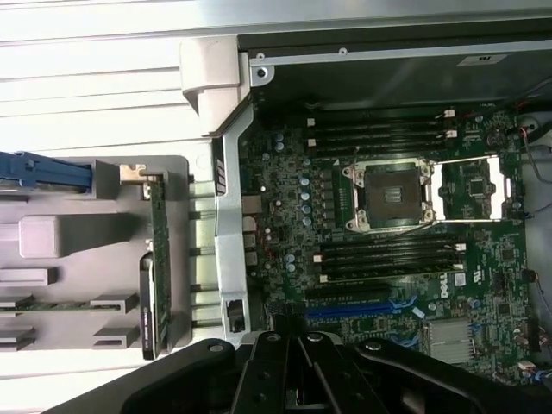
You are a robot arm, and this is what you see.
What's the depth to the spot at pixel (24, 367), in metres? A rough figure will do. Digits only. 0.37
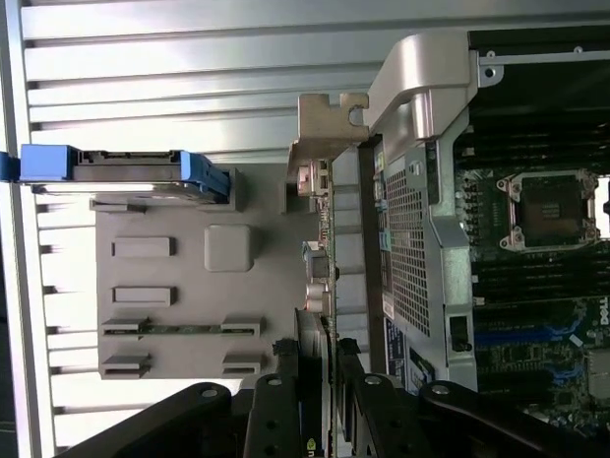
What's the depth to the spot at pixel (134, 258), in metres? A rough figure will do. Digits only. 0.37
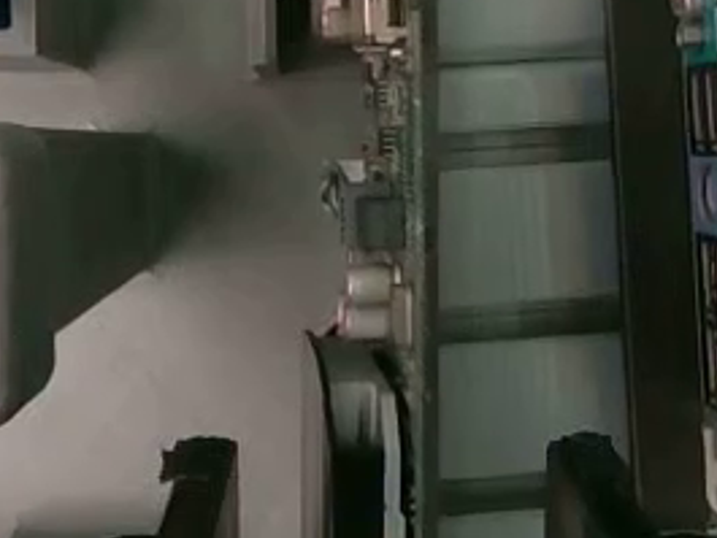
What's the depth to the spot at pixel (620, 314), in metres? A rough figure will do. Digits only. 0.23
